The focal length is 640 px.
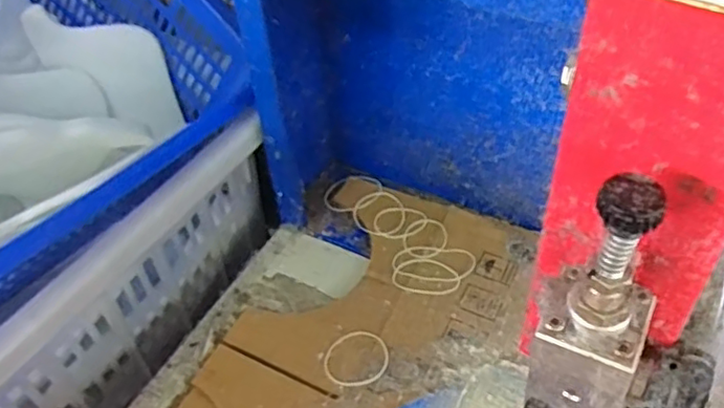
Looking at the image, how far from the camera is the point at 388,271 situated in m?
0.636

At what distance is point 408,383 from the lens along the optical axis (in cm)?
55.0

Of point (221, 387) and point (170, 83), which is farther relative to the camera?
point (170, 83)

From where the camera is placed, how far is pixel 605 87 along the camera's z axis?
0.596ft

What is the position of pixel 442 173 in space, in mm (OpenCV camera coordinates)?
(87, -32, 674)

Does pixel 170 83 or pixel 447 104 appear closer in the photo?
pixel 447 104

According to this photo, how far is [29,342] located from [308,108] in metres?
0.330

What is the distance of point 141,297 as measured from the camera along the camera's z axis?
2.145 ft

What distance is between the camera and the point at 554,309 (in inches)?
8.84

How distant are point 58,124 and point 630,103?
0.594 meters

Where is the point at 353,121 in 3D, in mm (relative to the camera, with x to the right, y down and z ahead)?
(-9, -91, 699)

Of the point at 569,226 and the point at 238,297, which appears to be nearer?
the point at 569,226

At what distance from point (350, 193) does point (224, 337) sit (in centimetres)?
21.2

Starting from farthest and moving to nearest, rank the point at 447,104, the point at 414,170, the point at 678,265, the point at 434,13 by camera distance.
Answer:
the point at 414,170 > the point at 447,104 > the point at 434,13 > the point at 678,265

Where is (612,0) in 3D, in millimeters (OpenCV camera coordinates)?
(66, -54, 163)

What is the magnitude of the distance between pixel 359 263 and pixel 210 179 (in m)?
0.170

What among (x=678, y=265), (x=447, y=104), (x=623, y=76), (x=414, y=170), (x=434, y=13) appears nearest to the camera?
(x=623, y=76)

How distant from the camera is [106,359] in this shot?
61.8 cm

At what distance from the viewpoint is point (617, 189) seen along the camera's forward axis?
0.591 feet

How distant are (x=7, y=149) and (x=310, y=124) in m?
0.287

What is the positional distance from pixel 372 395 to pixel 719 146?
1.378ft

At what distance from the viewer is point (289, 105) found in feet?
2.108

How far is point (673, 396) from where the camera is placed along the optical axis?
0.751 feet
